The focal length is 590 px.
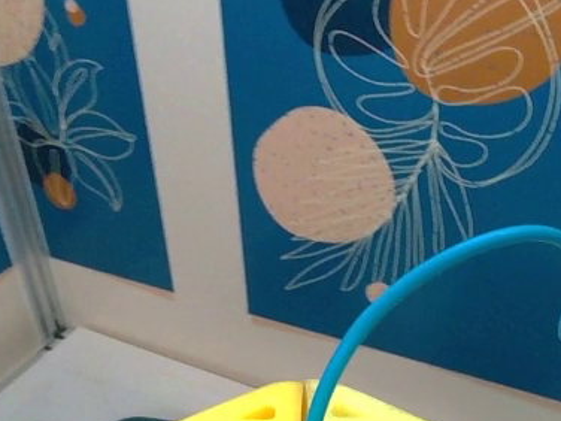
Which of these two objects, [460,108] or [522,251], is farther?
[522,251]

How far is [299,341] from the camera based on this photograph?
798 mm

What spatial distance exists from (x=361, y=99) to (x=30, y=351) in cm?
75.6

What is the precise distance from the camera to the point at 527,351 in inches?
25.22

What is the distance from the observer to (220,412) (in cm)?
8.1

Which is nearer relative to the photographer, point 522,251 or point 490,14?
point 490,14

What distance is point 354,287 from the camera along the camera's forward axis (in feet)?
2.336

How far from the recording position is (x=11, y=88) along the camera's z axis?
0.827 meters

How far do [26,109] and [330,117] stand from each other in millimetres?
465

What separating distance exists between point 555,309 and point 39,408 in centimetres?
70.5

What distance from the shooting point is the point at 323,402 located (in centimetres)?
8.2

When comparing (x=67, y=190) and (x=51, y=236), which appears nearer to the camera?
(x=67, y=190)

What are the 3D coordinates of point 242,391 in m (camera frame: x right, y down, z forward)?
(-0.055, 0.265, 0.862)

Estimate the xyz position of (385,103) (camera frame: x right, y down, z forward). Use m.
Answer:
(0.106, -0.107, 0.585)

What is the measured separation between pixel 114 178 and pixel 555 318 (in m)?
0.581

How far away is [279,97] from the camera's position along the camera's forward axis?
0.638m

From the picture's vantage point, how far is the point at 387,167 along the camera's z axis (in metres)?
0.617
